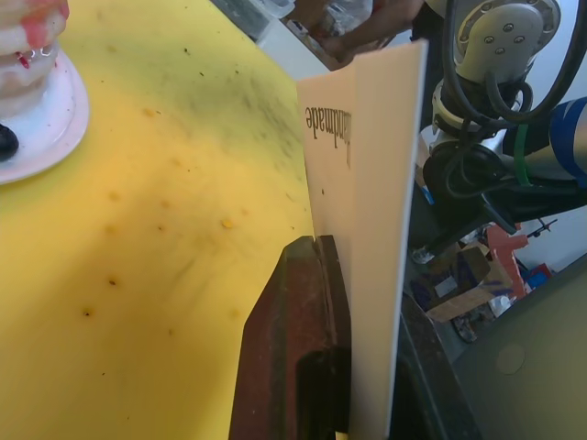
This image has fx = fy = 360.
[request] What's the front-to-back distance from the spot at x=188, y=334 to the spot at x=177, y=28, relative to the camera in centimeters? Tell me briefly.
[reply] Approximately 15.0 cm.
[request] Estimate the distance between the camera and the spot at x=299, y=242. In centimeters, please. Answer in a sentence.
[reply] I'd estimate 8.8 cm.
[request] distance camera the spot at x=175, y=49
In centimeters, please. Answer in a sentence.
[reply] That's 27.6 cm.
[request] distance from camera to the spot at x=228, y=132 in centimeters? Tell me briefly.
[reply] Somewhere near 25.8 cm.
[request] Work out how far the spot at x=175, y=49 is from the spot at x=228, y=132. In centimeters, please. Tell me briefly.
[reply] approx 8.4 cm
